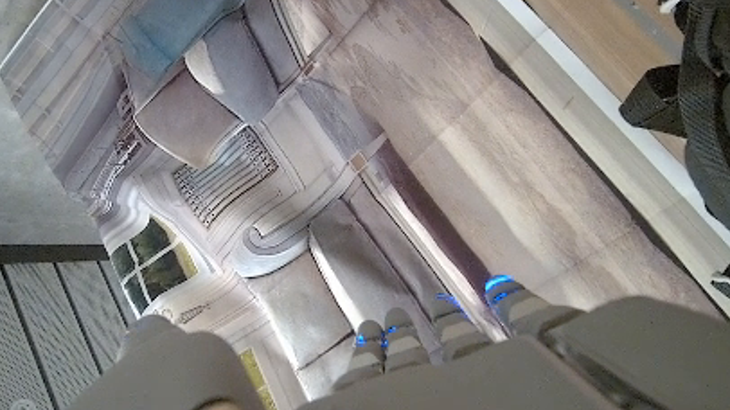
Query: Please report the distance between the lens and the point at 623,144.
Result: 0.533 meters
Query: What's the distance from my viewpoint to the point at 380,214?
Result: 0.670 meters
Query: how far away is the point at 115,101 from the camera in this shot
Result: 0.865 meters
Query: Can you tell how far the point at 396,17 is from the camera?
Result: 0.660 meters
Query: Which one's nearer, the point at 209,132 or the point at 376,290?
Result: The point at 376,290
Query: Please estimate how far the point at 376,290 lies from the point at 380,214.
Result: 0.114 meters
